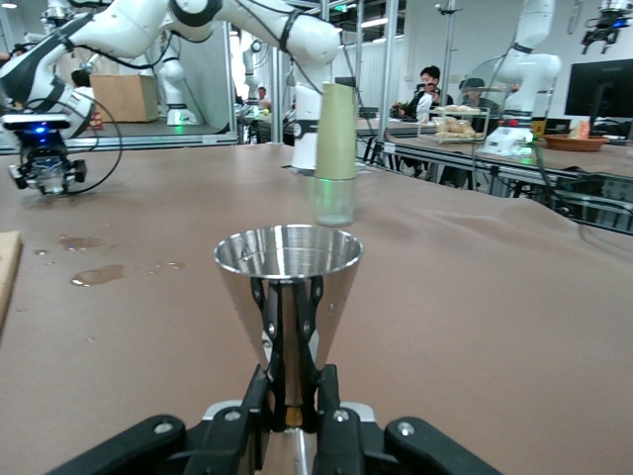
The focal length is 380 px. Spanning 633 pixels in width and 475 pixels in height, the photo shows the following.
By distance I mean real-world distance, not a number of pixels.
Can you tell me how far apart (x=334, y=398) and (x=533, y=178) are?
1.53 meters

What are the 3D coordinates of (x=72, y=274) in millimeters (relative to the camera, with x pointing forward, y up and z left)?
(484, -42, 315)

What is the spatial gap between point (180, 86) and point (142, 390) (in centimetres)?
289.9

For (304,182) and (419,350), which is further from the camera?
(304,182)

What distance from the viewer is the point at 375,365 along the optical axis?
330mm

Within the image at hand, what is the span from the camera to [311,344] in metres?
0.11

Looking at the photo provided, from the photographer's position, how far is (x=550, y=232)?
66.2cm

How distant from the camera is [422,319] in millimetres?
400

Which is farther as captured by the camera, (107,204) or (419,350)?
(107,204)

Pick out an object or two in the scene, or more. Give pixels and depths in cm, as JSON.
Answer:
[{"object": "olive-green sleeve", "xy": [335, 148], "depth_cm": 63.8}]

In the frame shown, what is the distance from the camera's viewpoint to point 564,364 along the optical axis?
1.095 feet

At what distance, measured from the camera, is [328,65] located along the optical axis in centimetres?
105.3

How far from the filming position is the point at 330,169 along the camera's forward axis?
0.65 m

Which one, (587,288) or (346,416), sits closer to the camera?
(346,416)

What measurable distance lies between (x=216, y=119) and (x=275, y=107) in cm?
100.2

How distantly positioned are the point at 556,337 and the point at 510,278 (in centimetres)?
13.1

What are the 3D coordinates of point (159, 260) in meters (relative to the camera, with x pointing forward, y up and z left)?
(0.529, -0.026, 0.222)

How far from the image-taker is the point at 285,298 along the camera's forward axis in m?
0.10
